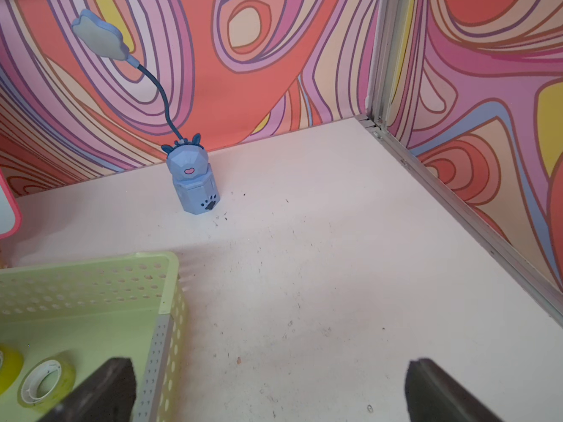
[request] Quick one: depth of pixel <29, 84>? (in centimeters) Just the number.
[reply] 46.4
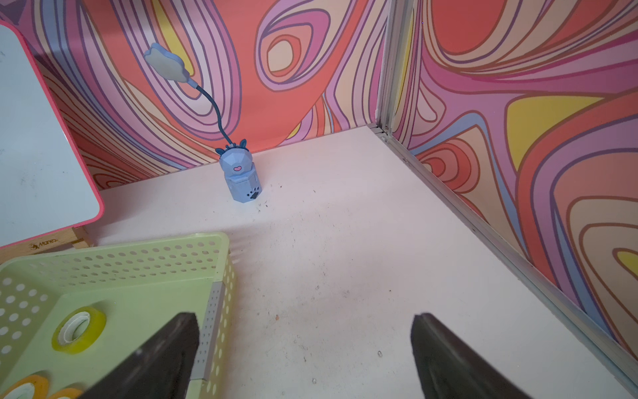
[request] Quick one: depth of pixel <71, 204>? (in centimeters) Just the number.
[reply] 35.9
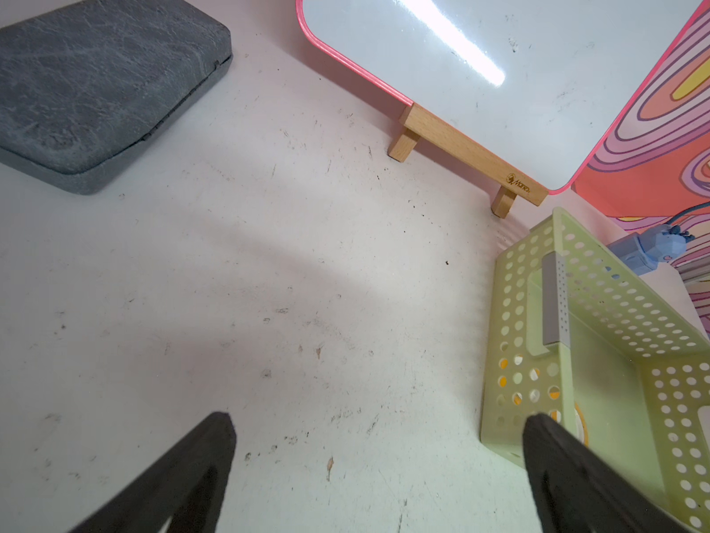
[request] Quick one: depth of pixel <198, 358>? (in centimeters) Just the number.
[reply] 17.4
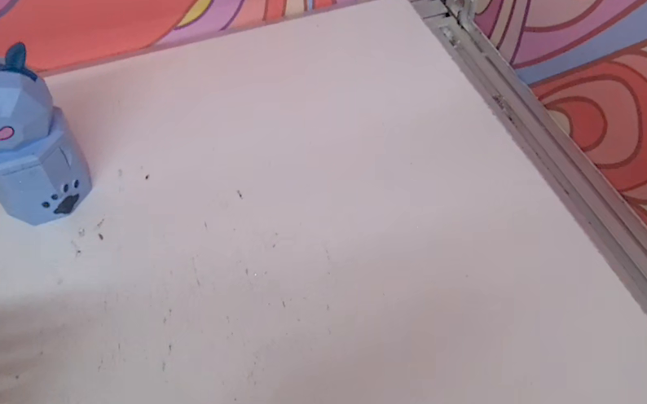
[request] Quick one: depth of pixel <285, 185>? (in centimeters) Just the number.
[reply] 40.0
